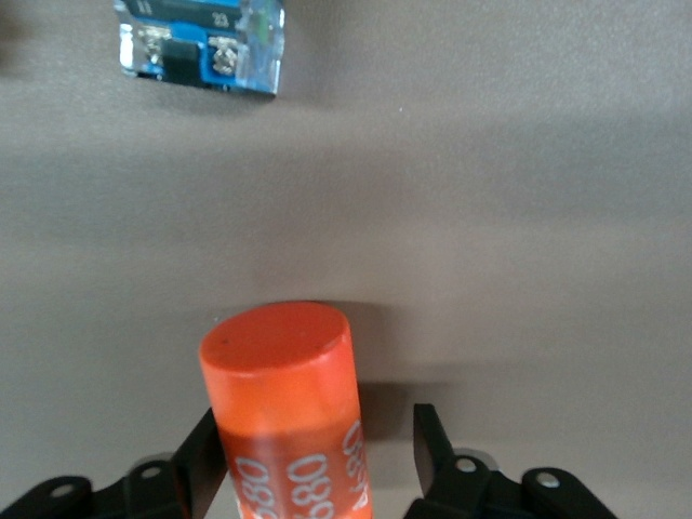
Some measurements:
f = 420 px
How much distance lies between the point at (566, 468) and the orange cylinder at (282, 410), point to point?
Estimated: 5.0 inches.
which one closer to camera, the point at (155, 57) or the point at (518, 439)?
The point at (155, 57) is nearer the lens.
Judging from the image, how far is the point at (443, 231) from the point at (154, 165)?
About 3.8 inches apart.
distance from camera to the orange cylinder at (282, 410)?
Depth: 4.3 inches.
distance camera the point at (586, 329)
It's roughly 5.7 inches from the lens.
Work out which of the point at (566, 468) and the point at (337, 167) is closer to the camera.
Looks like the point at (337, 167).
Estimate the distance between the camera and the point at (443, 231).
The depth is 5.4 inches.
